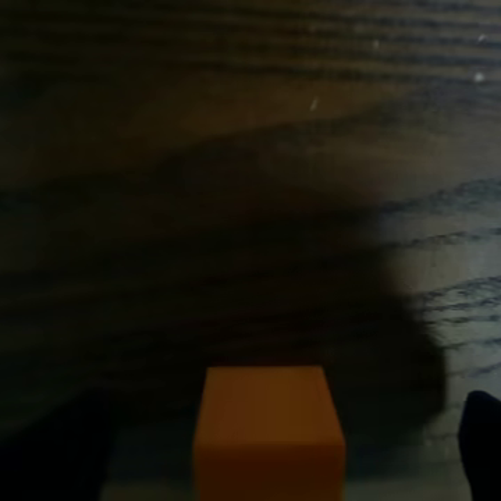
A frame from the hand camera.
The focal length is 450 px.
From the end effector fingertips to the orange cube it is 2.3 cm.
